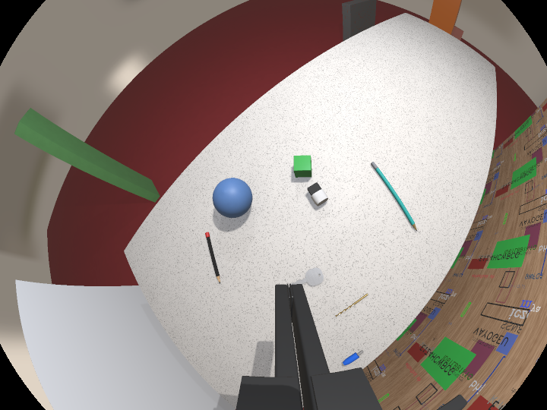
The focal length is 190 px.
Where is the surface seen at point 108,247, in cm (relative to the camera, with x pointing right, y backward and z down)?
(-169.9, -141.1, 43.4)

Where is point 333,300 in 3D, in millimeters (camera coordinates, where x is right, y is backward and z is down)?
(94, -262, 149)

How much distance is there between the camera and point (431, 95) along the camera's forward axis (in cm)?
30.7

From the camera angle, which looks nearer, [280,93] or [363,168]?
[363,168]

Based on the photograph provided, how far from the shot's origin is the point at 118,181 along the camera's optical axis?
3.181 ft

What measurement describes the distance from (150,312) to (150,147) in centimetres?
166.1

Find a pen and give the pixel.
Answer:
[394,194]

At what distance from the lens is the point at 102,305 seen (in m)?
0.340

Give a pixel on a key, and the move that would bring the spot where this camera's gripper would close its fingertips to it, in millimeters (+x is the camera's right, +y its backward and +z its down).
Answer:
(311, 277), offset (49, -149, 46)

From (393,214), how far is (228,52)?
2.559 m

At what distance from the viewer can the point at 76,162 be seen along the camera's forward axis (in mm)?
646

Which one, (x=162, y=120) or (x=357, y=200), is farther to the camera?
(x=162, y=120)

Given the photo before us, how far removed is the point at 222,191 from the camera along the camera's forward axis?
28.0 cm

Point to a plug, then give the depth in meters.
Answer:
(317, 193), 0.292 meters

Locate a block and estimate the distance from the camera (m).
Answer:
[302,166], 0.302 m

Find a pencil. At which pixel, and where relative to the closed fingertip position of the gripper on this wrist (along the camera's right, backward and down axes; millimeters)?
(213,257), offset (-118, -192, 27)

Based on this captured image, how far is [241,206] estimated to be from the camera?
0.941 ft

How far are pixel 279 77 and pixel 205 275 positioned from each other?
1674mm

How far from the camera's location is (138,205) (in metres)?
1.411

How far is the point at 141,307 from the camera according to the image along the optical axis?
1.557 ft

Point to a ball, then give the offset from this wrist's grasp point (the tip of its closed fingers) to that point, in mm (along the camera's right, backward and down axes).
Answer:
(232,197), offset (-71, -151, -77)

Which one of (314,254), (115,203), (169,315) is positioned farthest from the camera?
(115,203)

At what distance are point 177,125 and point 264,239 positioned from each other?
1737mm
